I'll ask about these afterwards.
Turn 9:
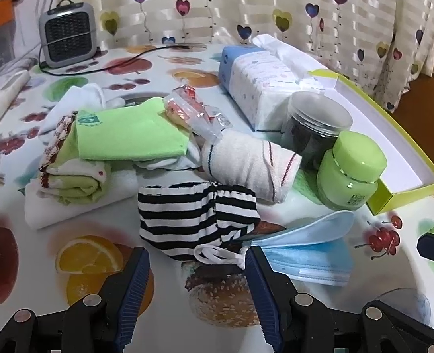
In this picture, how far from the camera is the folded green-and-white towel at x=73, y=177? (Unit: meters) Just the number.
0.142
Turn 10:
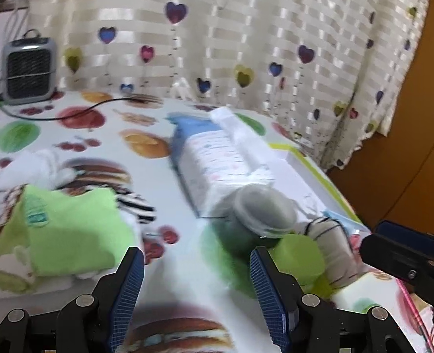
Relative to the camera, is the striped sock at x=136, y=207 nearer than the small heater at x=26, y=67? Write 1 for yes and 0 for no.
1
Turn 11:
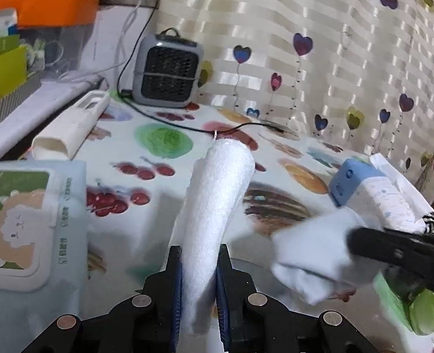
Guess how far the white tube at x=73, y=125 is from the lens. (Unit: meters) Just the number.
0.236
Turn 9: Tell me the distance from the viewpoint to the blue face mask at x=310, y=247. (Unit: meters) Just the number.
0.155
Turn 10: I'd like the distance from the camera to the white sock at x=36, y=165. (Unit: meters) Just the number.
0.200
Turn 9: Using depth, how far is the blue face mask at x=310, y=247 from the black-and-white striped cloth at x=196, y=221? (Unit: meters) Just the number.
0.080
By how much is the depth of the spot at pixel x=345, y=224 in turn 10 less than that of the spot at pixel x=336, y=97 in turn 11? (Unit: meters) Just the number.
0.334
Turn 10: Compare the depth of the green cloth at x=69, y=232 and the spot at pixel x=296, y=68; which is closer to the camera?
green cloth at x=69, y=232
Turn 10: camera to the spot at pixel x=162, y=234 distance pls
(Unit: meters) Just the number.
0.249
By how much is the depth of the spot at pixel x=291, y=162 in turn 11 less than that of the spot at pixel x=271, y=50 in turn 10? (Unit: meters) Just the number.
0.263
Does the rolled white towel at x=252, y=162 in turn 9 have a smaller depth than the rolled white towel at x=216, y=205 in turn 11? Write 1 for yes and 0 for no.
0
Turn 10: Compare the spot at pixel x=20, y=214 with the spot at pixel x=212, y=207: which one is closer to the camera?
spot at pixel x=20, y=214
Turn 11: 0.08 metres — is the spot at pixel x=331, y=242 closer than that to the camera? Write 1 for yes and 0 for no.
0
